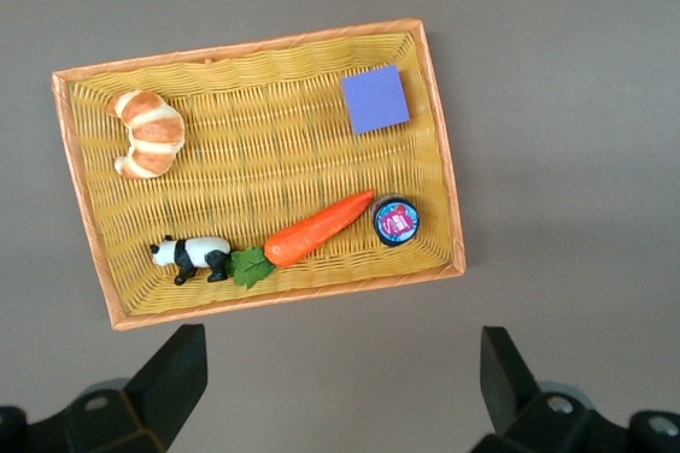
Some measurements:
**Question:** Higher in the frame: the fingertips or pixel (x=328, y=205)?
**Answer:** Pixel (x=328, y=205).

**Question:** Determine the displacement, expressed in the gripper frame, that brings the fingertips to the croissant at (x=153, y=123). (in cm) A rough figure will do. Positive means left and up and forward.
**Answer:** [+23, +9, +34]

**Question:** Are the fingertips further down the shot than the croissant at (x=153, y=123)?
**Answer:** Yes.

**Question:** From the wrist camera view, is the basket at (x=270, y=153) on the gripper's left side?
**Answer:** Yes.

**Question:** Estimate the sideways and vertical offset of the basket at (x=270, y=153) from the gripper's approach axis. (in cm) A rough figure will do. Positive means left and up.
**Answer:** [+11, +6]

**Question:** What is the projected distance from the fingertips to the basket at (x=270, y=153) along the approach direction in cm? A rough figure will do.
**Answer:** 40

